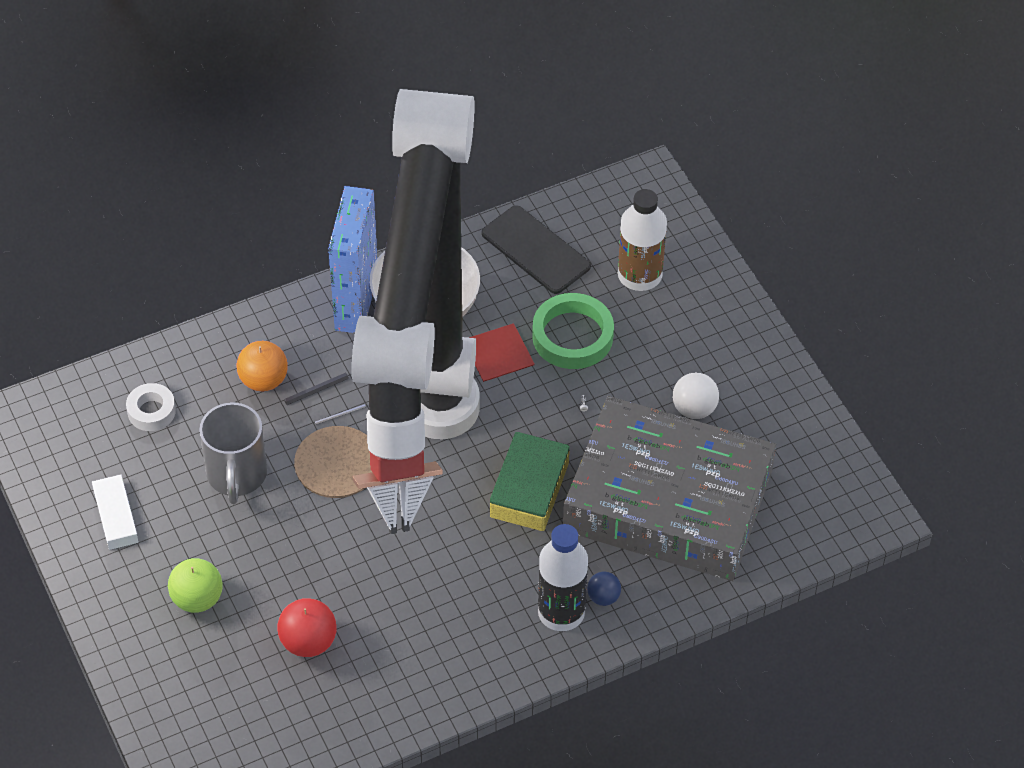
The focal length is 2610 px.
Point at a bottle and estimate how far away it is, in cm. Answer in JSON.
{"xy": [642, 242], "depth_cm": 325.0}
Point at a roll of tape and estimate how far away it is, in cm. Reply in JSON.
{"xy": [573, 306], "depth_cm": 329.7}
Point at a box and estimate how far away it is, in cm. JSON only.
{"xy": [115, 512], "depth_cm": 310.1}
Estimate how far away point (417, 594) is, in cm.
306.2
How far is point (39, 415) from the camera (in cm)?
320.8
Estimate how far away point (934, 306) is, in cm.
430.7
